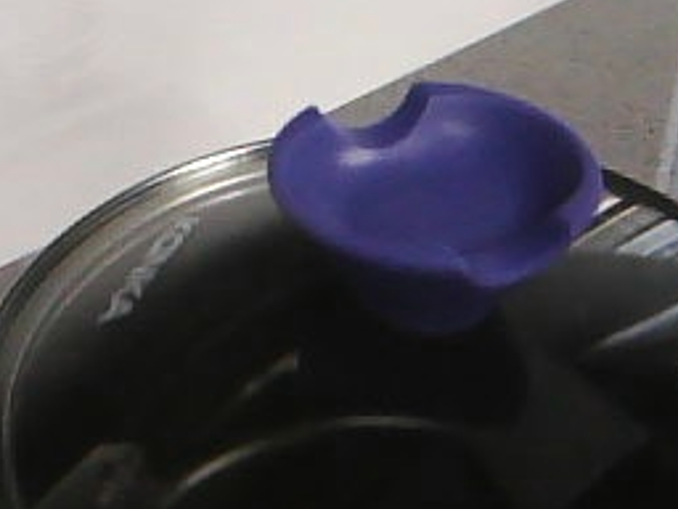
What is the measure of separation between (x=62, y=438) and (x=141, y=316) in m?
0.04

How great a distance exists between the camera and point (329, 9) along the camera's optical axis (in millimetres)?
609

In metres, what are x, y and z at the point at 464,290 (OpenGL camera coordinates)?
(0.022, -0.006, -0.229)

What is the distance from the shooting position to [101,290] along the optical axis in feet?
0.92

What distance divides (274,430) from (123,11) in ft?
1.01

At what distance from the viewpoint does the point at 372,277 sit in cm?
23.4

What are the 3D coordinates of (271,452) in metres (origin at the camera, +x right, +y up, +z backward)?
(-0.012, -0.036, -0.244)

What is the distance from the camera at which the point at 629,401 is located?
0.803 feet

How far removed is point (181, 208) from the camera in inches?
11.91

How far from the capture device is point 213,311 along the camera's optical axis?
0.27 meters

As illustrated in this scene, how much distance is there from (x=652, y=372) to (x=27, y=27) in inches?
12.40

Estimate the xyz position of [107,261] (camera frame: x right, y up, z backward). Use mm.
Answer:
(-49, -1, -286)

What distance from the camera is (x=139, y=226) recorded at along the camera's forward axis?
0.30 metres

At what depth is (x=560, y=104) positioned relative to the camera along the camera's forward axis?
0.65m

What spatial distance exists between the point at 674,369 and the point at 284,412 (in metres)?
0.08

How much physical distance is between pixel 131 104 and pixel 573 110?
8.84 inches

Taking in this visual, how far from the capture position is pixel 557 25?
723 mm
